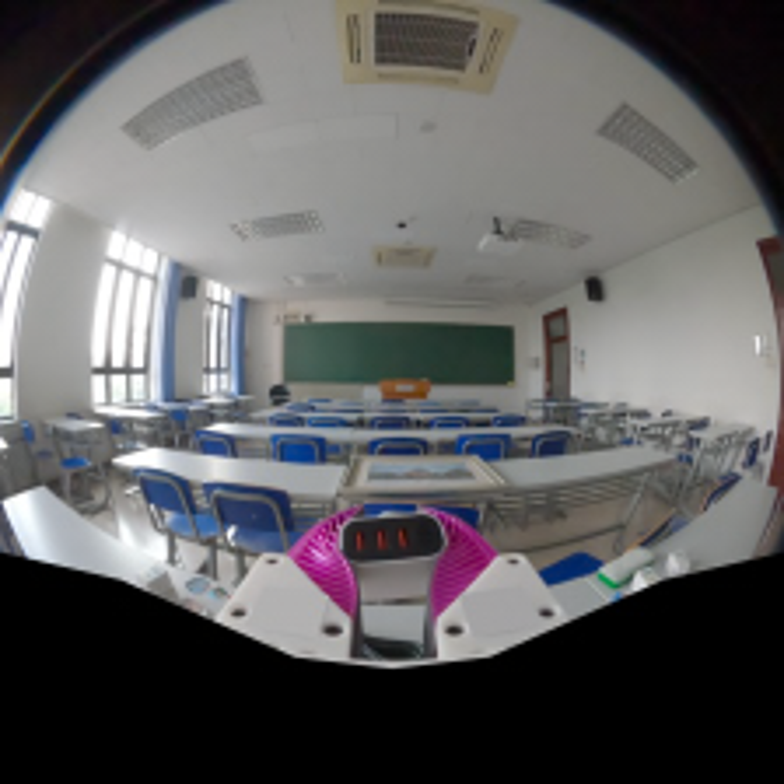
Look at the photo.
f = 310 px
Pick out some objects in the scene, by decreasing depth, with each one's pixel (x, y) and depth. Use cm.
green chalkboard: [320, 351]; 687.8 cm
brown door: [554, 327]; 621.4 cm
orange wooden podium: [393, 386]; 585.1 cm
black wall speaker: [593, 288]; 438.4 cm
black wall speaker: [190, 285]; 428.8 cm
blue curtain: [169, 285]; 364.7 cm
blue chair: [285, 446]; 193.8 cm
blue chair: [554, 442]; 192.8 cm
blue chair: [488, 446]; 190.4 cm
blue chair: [383, 446]; 182.3 cm
blue chair: [225, 446]; 177.1 cm
blue chair: [257, 523]; 102.4 cm
blue chair: [173, 509]; 100.2 cm

